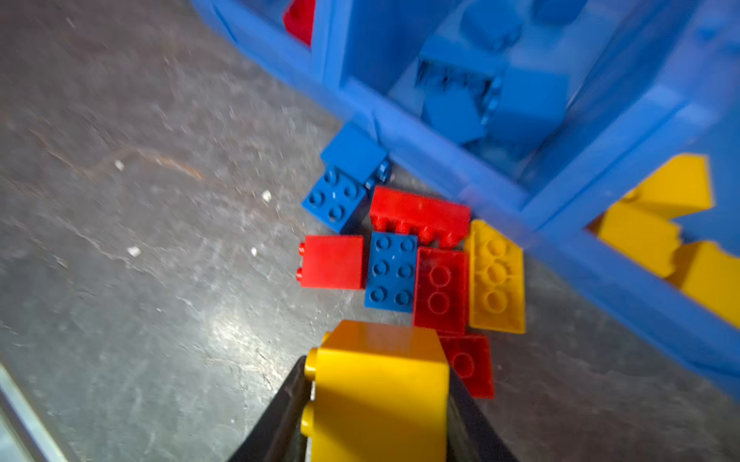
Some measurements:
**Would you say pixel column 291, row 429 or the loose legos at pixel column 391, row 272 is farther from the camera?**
The loose legos at pixel column 391, row 272.

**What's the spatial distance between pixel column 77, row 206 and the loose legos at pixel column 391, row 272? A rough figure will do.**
Approx. 11 in.

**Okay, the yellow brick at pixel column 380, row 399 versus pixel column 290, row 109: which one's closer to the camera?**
The yellow brick at pixel column 380, row 399.

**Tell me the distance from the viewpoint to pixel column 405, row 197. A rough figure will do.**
Approx. 7 in.

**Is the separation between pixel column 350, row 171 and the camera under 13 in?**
Yep.

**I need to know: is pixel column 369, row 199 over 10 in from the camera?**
Nope.

